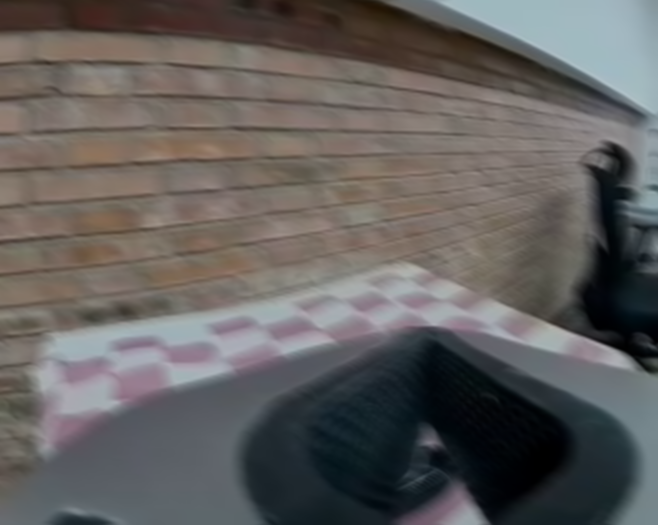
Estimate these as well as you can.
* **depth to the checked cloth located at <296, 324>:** 65 cm.
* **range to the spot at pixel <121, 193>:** 56 cm.
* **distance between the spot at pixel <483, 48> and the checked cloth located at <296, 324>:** 97 cm.
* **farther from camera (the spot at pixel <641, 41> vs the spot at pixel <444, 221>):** The spot at pixel <641, 41>.
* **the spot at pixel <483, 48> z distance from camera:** 80 cm.
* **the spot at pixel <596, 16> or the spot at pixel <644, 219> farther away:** The spot at pixel <644, 219>.
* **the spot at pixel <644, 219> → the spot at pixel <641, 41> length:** 148 cm.
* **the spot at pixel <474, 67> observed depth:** 81 cm.
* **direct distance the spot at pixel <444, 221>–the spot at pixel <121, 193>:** 82 cm.
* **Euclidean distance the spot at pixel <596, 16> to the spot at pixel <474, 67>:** 92 cm.
